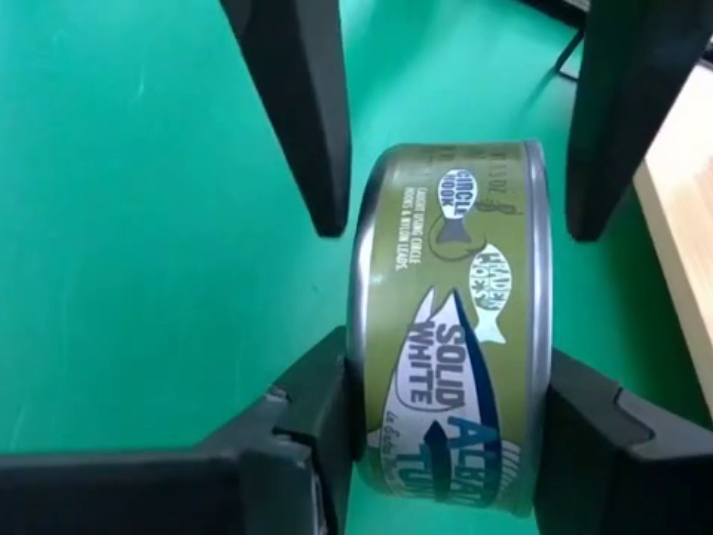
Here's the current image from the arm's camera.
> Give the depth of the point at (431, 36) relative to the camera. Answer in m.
0.347 meters
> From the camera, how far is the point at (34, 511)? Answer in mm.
38 millimeters
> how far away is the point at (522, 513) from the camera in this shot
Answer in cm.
8.9 centimeters
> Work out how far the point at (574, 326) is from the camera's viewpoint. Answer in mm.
245 millimeters
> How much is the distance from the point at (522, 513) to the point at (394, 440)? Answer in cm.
3.0 centimeters
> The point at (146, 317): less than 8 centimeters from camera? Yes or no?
No
